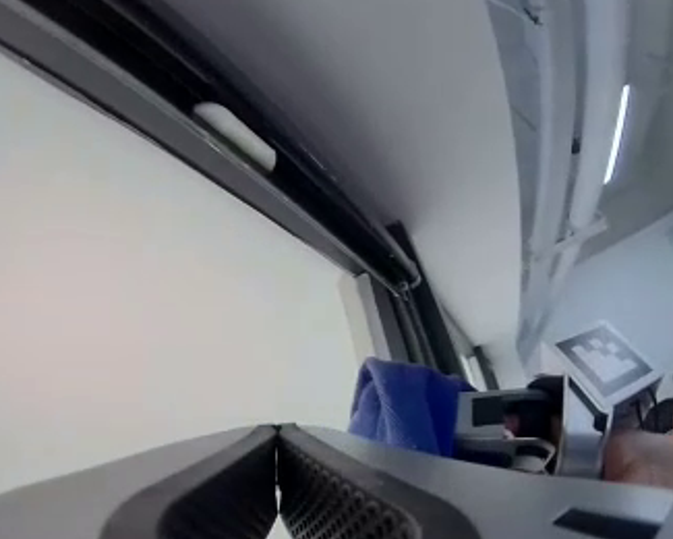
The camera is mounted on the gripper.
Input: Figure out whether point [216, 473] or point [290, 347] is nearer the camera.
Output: point [216, 473]
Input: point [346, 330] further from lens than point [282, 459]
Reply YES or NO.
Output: YES
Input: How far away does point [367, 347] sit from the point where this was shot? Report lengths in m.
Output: 0.508
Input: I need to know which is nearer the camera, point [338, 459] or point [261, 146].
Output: point [338, 459]
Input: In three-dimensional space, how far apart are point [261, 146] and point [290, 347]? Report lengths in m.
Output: 0.208
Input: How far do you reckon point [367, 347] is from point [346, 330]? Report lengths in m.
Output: 0.063
